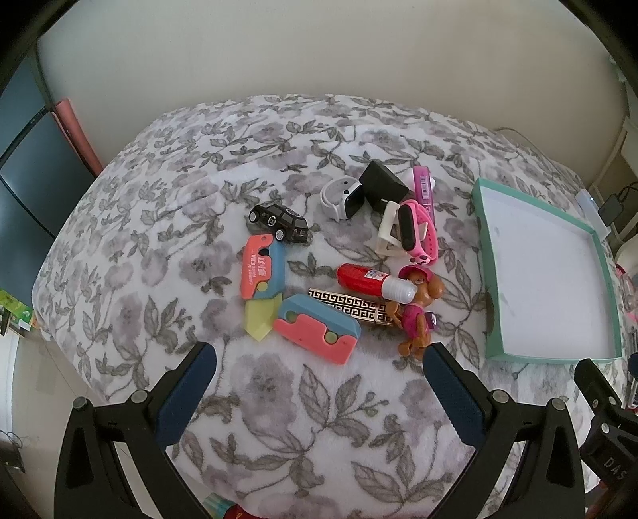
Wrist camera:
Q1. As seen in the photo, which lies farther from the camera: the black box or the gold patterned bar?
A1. black box

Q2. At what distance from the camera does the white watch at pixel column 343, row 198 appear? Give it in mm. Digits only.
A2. 256

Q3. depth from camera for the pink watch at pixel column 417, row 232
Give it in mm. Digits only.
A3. 216

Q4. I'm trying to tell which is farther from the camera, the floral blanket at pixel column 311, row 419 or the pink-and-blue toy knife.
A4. pink-and-blue toy knife

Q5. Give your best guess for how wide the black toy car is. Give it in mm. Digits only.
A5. 31

